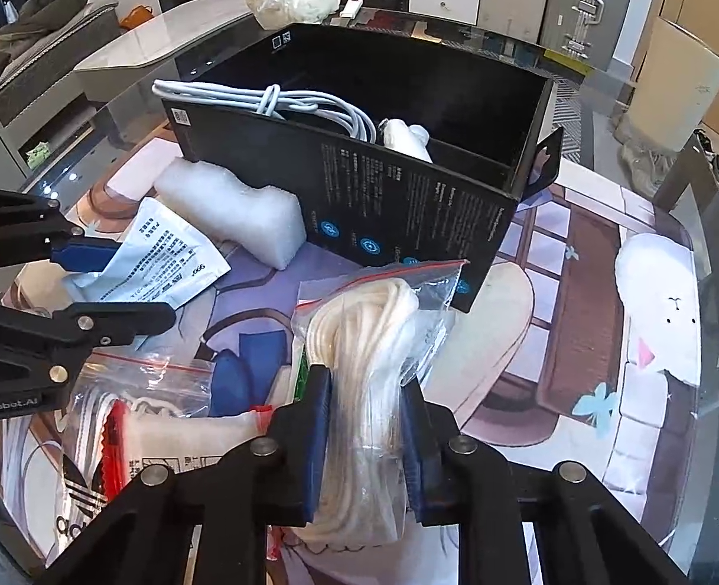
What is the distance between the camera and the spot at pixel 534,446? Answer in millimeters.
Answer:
130
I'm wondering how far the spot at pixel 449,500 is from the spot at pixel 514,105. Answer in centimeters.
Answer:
20.0
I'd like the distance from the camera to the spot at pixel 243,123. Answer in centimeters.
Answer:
13.2
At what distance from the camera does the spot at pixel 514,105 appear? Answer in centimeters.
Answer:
17.6
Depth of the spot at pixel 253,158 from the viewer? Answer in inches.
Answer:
5.8
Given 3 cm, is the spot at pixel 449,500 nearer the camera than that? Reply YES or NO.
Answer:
NO
